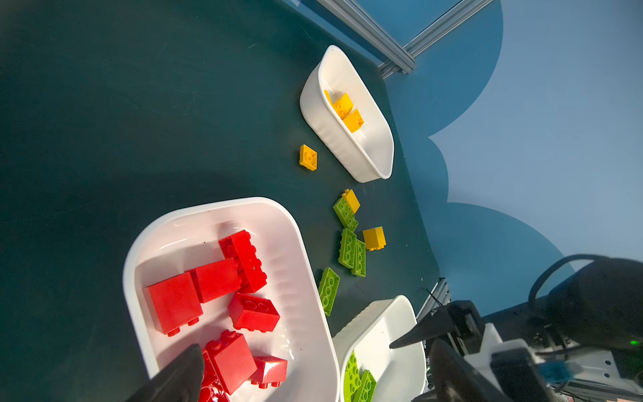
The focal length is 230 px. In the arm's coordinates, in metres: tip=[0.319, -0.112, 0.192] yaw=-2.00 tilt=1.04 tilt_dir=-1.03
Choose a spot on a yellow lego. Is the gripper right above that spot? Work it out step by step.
Yellow lego: pixel (373, 235)
Where the gripper would land: (193, 324)
Offset right in the picture ~ 0.328 m
Offset up in the picture ~ 0.136 m
Picture right, in the arm's axes = (cos(yaw), sin(yaw)) = (cos(-2.00), sin(-2.00)) = (-0.416, -0.909)
Picture up, in the arm's axes = (-sin(yaw), cos(yaw)) = (0.909, -0.416)
Move = offset right * picture right + offset up * picture up = 0.328 * (-0.416, -0.909) + 0.136 * (0.909, -0.416) = (-0.013, -0.355) m
Goal = tip + move = (0.319, -0.112) + (-0.013, -0.355) = (0.306, -0.467) m
Distance to move = sqrt((-0.013)**2 + (-0.355)**2) = 0.355 m
Lined up (within 0.02 m)? 0.355 >= 0.02, so no
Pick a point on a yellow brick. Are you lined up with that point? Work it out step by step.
Yellow brick: pixel (349, 196)
Where the gripper would land: (193, 324)
Offset right in the picture ~ 0.256 m
Offset up in the picture ~ 0.196 m
Picture right, in the arm's axes = (cos(yaw), sin(yaw)) = (cos(-2.00), sin(-2.00)) = (-0.416, -0.909)
Picture up, in the arm's axes = (-sin(yaw), cos(yaw)) = (0.909, -0.416)
Move = offset right * picture right + offset up * picture up = 0.256 * (-0.416, -0.909) + 0.196 * (0.909, -0.416) = (0.072, -0.314) m
Goal = tip + move = (0.319, -0.112) + (0.072, -0.314) = (0.391, -0.426) m
Distance to move = sqrt(0.072**2 + (-0.314)**2) = 0.322 m
Lined up (within 0.02 m)? 0.322 >= 0.02, so no
